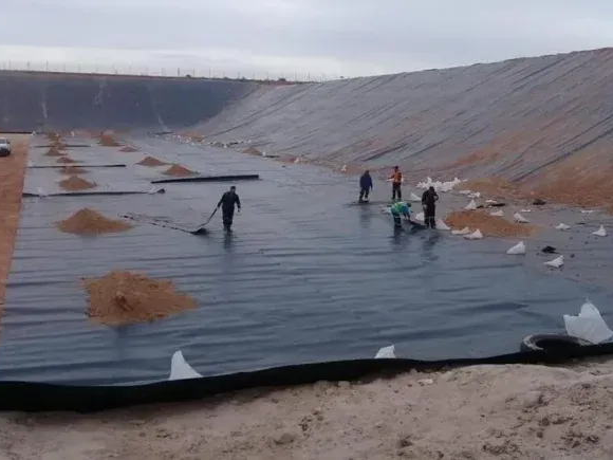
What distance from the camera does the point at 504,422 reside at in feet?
17.3

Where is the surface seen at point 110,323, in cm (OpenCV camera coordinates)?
(-220, 104, 809)

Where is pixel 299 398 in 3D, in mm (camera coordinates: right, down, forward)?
(-60, 1481, 6302)

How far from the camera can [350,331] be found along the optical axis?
26.2 feet

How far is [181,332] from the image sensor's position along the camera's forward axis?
7.86 meters

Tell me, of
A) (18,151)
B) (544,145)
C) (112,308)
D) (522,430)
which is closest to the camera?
(522,430)

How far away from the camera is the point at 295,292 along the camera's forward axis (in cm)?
955

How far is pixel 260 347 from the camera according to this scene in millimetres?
7460

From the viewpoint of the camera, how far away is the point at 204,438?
557cm

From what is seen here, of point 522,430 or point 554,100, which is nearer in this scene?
point 522,430

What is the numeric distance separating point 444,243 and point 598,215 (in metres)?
5.42

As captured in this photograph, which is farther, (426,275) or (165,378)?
(426,275)

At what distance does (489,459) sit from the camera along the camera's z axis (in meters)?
4.82

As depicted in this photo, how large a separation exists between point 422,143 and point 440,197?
986 cm

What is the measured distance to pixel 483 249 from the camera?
12557 millimetres

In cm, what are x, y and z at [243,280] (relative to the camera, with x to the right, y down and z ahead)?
(-89, 72, 1013)

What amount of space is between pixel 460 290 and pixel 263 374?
4.18 metres

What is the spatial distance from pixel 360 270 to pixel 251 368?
426 cm

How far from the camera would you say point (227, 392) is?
20.9 ft

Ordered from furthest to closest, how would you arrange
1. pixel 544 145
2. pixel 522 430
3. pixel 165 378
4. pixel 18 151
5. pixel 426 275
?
pixel 18 151, pixel 544 145, pixel 426 275, pixel 165 378, pixel 522 430

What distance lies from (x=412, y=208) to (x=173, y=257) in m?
7.36

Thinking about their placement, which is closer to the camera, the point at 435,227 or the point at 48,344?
the point at 48,344

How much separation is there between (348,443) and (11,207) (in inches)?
556
